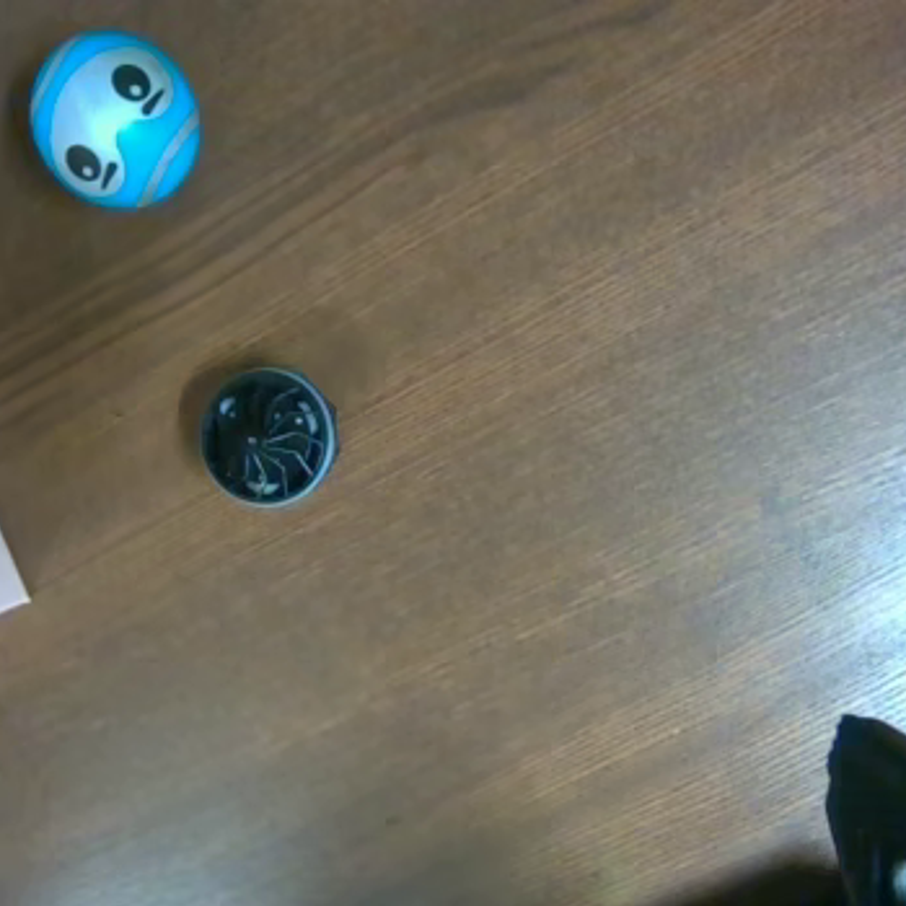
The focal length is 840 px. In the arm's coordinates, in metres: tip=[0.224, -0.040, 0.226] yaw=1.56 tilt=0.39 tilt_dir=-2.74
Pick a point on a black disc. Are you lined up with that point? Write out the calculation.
Black disc: pixel (267, 433)
Where the gripper would land: (481, 509)
Offset right in the picture ≈ -0.078 m
Offset up in the picture ≈ 0.030 m
Picture right, in the arm's axes = (cos(yaw), sin(yaw)) = (cos(1.56), sin(1.56)) = (0.011, 1.000)
Picture up, in the arm's axes = (-sin(yaw), cos(yaw)) = (-1.000, 0.011)
Move = offset right × picture right + offset up × picture up = -0.078 × (0.011, 1.000) + 0.030 × (-1.000, 0.011) = (-0.031, -0.078) m
Goal = tip + move = (0.224, -0.040) + (-0.031, -0.078) = (0.193, -0.118) m
Distance to move = √((-0.031)² + (-0.078)²) = 0.084 m
Lined up (within 0.02 m)? 0.084 ≥ 0.02, so no
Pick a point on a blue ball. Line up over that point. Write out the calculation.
Blue ball: pixel (112, 117)
Where the gripper would land: (481, 509)
Offset right in the picture ≈ -0.122 m
Offset up in the picture ≈ 0.138 m
Picture right, in the arm's axes = (cos(yaw), sin(yaw)) = (cos(1.56), sin(1.56)) = (0.011, 1.000)
Picture up, in the arm's axes = (-sin(yaw), cos(yaw)) = (-1.000, 0.011)
Move = offset right × picture right + offset up × picture up = -0.122 × (0.011, 1.000) + 0.138 × (-1.000, 0.011) = (-0.139, -0.120) m
Goal = tip + move = (0.224, -0.040) + (-0.139, -0.120) = (0.085, -0.160) m
Distance to move = √((-0.139)² + (-0.120)²) = 0.184 m
Lined up before moving (within 0.02 m)? 0.184 ≥ 0.02, so no
